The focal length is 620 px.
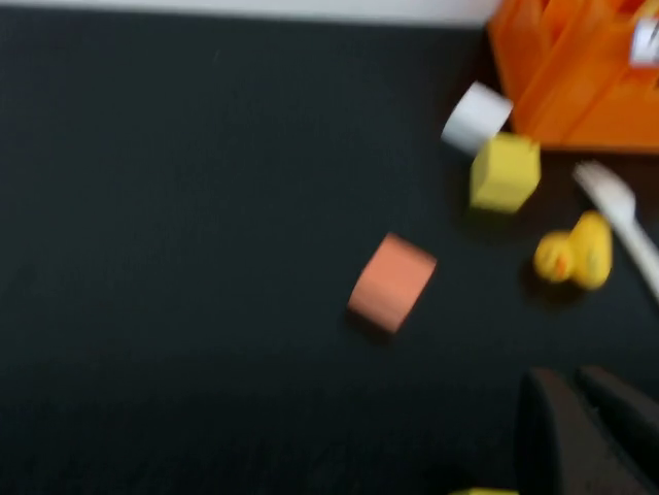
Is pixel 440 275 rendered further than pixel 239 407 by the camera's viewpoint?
Yes

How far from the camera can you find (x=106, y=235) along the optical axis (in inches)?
16.33

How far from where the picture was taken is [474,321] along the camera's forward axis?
1.381 feet

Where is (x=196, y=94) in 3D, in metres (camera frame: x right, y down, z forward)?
(-0.100, -0.126, 0.484)

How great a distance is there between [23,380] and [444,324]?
0.857 ft

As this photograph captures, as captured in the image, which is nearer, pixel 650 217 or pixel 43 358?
pixel 43 358

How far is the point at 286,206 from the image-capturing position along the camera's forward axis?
0.444m

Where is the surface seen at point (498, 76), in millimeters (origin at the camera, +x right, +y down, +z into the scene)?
(149, -155, 537)

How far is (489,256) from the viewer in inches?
17.64

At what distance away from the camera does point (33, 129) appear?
449 millimetres

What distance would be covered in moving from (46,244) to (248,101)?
0.184 m

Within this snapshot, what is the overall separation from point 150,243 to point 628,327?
0.333 meters

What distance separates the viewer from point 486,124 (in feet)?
1.555

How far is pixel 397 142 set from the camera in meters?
0.487

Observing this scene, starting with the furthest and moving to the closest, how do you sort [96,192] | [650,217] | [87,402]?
[650,217] > [96,192] > [87,402]

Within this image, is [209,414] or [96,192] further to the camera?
[96,192]

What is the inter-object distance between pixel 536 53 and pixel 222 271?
28.7 centimetres

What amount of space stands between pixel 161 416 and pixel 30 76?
282 mm

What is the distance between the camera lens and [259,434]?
0.366m

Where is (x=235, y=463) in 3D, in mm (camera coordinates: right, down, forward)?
(-52, 118, 356)

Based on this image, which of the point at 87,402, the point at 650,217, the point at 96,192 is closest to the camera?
the point at 87,402

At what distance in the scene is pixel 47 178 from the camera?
430mm

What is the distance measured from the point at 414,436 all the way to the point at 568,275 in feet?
0.516
